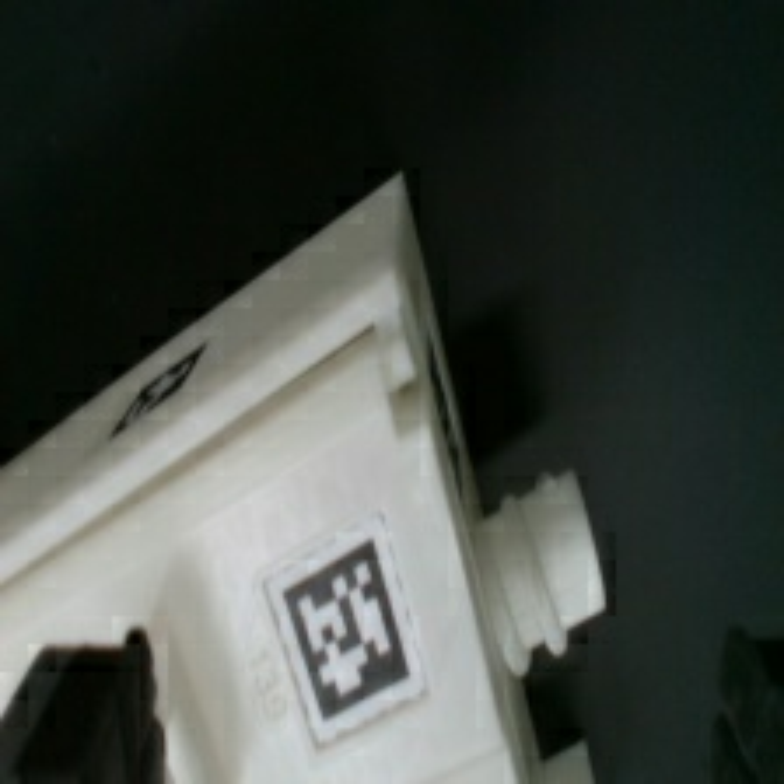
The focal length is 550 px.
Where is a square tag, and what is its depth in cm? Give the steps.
Pixel: (341, 614)
Opposite edges: (289, 649), (409, 611)
Apparent span = sqrt((409 - 289)^2 + (649 - 611)^2) = 126 px
True span ≈ 2.5 cm
Distance from the camera = focal length * true span / apparent span = 550 * 2.5 / 126 = 10.9 cm
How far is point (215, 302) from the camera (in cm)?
15.8
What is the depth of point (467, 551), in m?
0.115
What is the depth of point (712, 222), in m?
0.148
